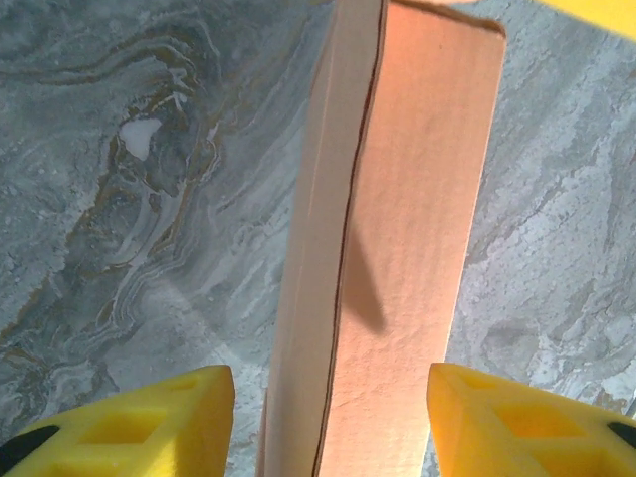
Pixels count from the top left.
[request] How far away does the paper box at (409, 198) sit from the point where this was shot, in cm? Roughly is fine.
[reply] Somewhere near 9 centimetres.
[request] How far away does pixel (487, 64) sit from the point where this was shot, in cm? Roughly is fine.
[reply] Somewhere near 9 centimetres.
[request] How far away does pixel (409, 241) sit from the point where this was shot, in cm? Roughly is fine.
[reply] Somewhere near 10 centimetres.
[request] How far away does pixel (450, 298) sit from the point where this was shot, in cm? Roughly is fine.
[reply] Somewhere near 10 centimetres.
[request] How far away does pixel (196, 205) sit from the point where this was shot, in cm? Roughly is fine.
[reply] Somewhere near 20 centimetres.
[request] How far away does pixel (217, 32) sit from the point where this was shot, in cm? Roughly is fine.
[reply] Somewhere near 19 centimetres.
